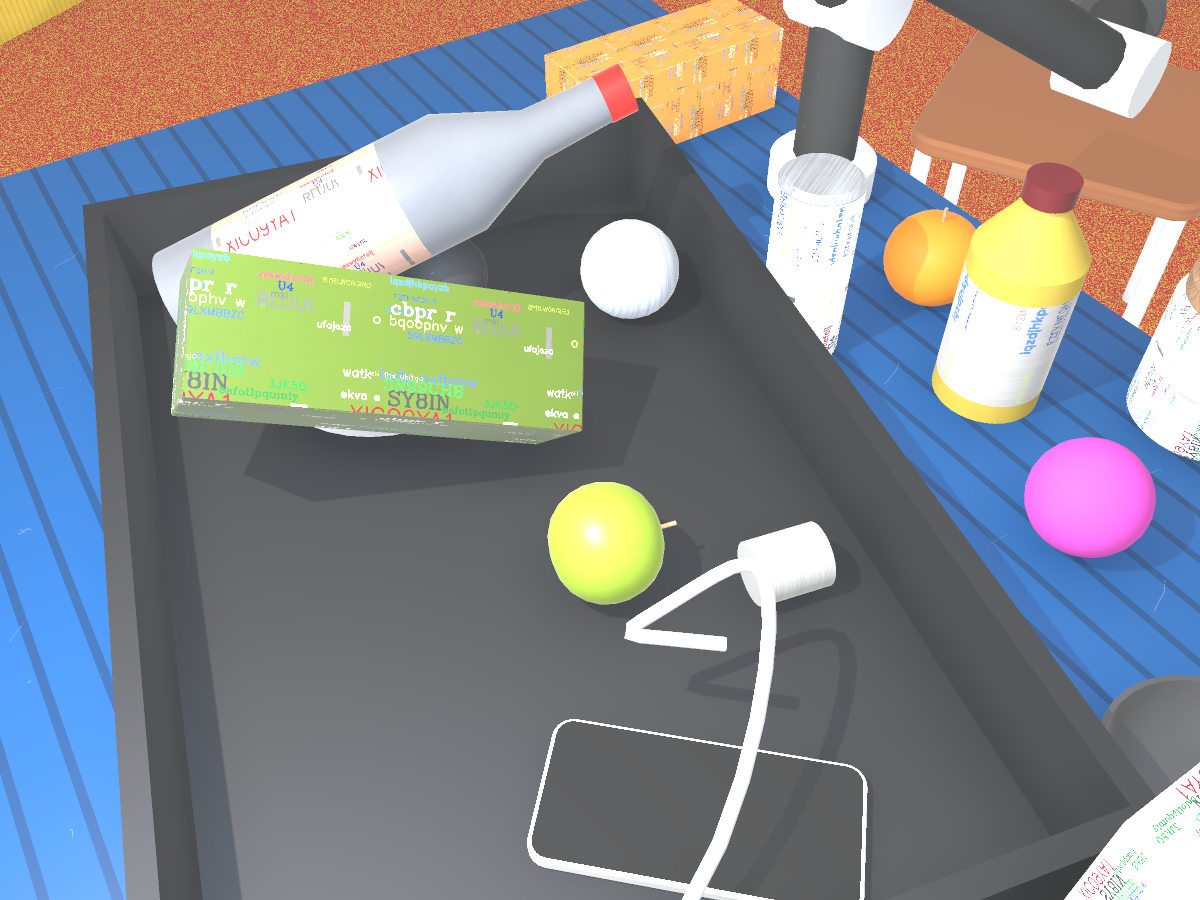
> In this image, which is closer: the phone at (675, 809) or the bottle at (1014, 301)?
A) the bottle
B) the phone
B
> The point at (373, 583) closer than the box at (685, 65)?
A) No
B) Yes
B
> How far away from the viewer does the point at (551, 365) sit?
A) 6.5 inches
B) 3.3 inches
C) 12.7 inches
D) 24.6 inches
D
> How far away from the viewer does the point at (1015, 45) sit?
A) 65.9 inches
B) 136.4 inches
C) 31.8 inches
C
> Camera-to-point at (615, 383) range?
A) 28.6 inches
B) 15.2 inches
A
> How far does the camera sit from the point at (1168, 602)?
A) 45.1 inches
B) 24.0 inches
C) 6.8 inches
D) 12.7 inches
B
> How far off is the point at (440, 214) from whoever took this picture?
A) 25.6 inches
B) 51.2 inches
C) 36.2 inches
A
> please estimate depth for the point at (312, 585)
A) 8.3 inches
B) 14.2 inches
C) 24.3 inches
C
